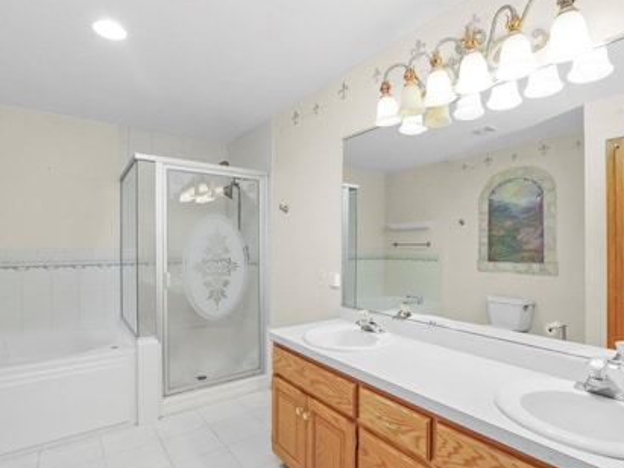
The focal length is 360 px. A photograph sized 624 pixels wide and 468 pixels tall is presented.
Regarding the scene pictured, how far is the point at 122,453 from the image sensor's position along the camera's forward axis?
215 centimetres

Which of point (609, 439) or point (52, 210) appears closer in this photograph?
point (609, 439)

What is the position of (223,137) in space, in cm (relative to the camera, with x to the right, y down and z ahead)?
(-88, -97, 371)

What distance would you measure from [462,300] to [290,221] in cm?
157

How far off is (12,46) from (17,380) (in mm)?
1893

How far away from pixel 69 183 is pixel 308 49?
238cm

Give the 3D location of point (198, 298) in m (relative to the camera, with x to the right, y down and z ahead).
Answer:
(-0.87, 0.51, 2.82)

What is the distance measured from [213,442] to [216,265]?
1.26m

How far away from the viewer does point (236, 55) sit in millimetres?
2160

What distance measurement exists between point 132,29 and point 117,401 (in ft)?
7.39

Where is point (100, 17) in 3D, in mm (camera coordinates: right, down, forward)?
(-1019, -1049, 1830)

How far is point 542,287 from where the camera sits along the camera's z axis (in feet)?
4.30

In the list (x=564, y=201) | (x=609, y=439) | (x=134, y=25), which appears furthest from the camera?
(x=134, y=25)

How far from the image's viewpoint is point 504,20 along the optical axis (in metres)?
1.46

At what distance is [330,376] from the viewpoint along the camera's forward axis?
1.51 metres

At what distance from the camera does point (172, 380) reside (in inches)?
107

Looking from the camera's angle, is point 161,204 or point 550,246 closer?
point 550,246

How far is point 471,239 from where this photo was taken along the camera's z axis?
1558mm

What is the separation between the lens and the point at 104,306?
3.25 m

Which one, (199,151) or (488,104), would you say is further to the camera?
(199,151)

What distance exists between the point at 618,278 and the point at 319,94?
203 centimetres

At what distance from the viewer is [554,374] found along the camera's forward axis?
1217 mm

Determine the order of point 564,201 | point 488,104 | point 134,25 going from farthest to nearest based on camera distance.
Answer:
point 134,25 > point 488,104 > point 564,201
